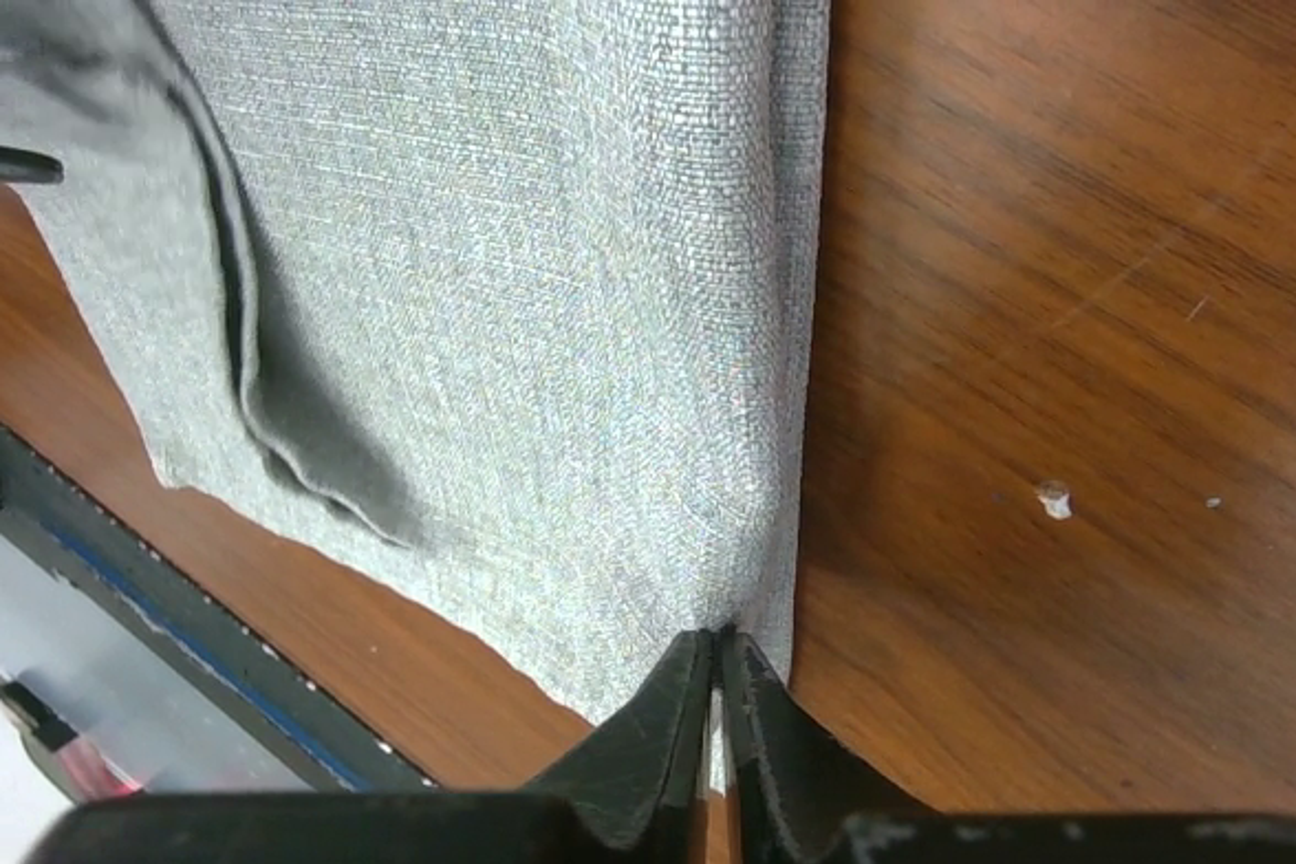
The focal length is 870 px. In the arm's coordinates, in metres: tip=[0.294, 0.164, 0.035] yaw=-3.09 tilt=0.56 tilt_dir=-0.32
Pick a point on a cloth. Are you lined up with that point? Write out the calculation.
Cloth: pixel (437, 281)
Where the gripper would land: (760, 591)
Error right in the picture: about -0.075 m
Error up in the picture: about 0.043 m
Picture right, in the arm's axes = (cos(yaw), sin(yaw)) = (cos(-3.09), sin(-3.09)) = (-0.999, -0.052)
Picture up, in the arm's axes = (-sin(yaw), cos(yaw)) = (0.052, -0.999)
Move = error right * picture right + error up * picture up = -0.075 * (-0.999, -0.052) + 0.043 * (0.052, -0.999) = (0.077, -0.039) m
Target = tip + move = (0.294, 0.164) + (0.077, -0.039) = (0.371, 0.125) m
Length of the move = sqrt(0.077^2 + (-0.039)^2) = 0.086 m
Lined up (within 0.02 m)? 0.086 >= 0.02, so no
